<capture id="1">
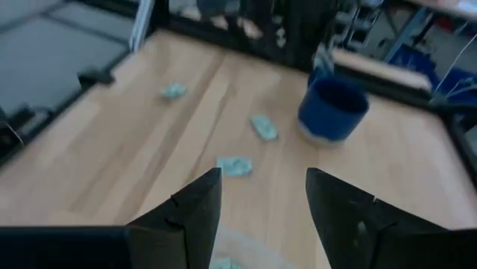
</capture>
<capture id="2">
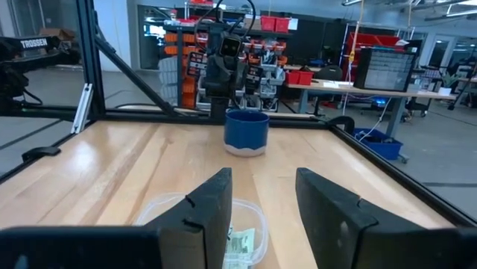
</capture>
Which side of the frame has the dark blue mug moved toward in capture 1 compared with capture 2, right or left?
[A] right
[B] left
A
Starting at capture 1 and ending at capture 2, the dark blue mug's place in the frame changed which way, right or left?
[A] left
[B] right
A
